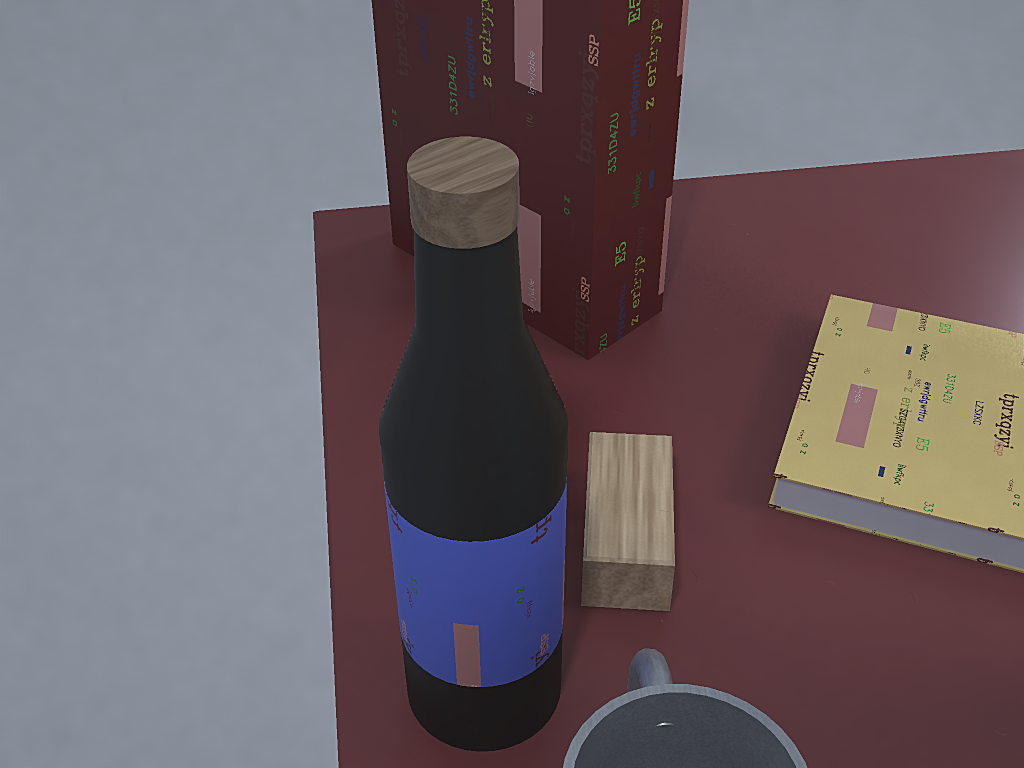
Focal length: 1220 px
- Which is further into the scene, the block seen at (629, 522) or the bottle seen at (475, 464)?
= block
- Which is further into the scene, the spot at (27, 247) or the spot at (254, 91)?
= spot at (254, 91)
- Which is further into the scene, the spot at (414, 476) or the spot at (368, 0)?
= spot at (368, 0)
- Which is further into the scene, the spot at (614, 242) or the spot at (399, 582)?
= spot at (614, 242)
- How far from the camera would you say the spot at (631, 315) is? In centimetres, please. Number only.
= 64
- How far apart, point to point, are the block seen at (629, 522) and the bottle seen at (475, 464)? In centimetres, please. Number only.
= 15
